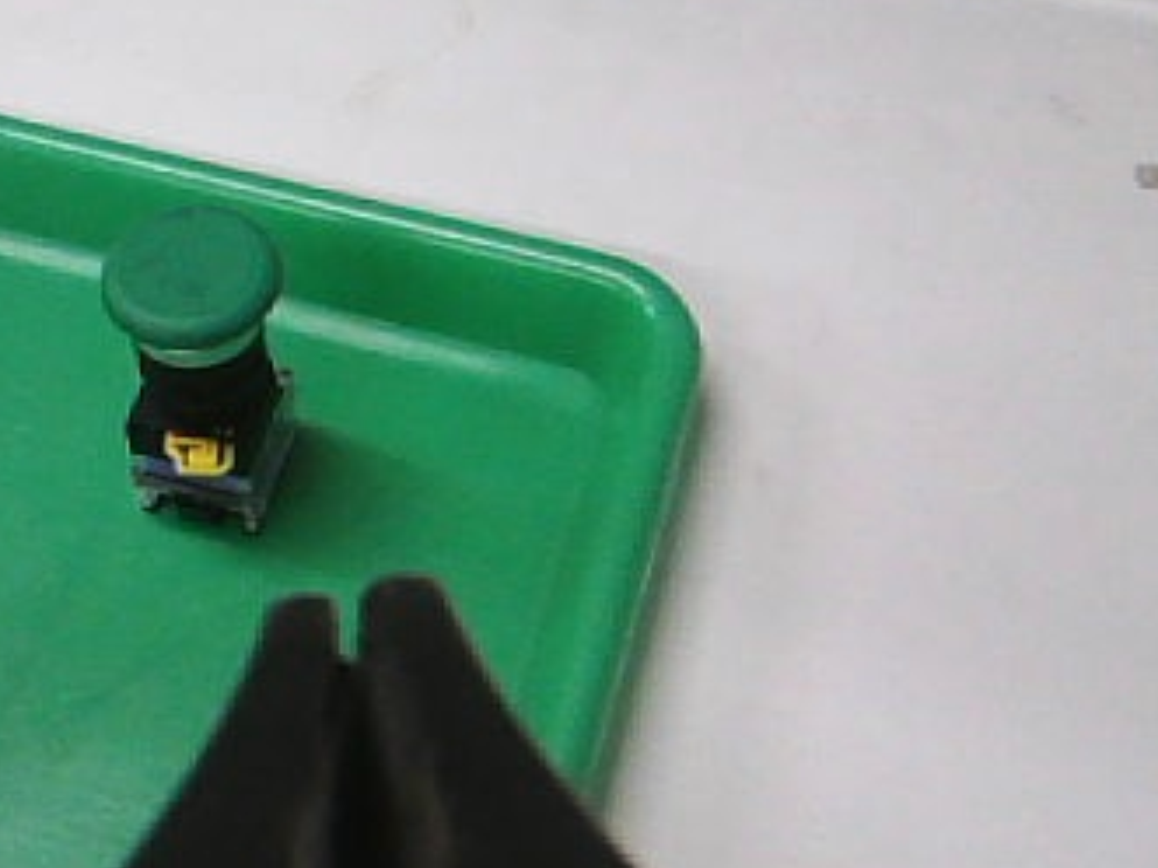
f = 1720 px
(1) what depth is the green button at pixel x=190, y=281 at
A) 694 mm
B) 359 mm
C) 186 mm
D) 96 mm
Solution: B
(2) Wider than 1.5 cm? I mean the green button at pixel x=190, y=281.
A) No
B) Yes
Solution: B
